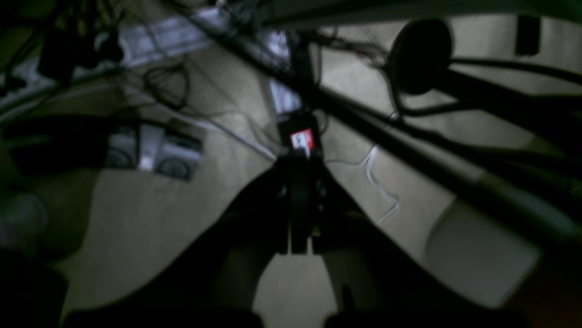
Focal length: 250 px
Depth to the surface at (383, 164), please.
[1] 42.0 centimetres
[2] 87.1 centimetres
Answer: [2] 87.1 centimetres
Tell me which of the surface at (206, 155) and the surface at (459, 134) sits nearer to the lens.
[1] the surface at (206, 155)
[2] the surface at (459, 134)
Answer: [1] the surface at (206, 155)
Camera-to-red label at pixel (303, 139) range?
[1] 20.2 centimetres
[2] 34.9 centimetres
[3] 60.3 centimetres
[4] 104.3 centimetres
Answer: [3] 60.3 centimetres
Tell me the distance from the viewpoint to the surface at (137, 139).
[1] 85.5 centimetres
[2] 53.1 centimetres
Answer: [2] 53.1 centimetres
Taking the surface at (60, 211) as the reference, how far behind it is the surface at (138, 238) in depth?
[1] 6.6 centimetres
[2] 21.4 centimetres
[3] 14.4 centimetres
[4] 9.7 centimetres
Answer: [4] 9.7 centimetres
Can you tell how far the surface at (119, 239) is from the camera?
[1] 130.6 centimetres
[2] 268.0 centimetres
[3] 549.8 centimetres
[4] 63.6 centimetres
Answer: [4] 63.6 centimetres
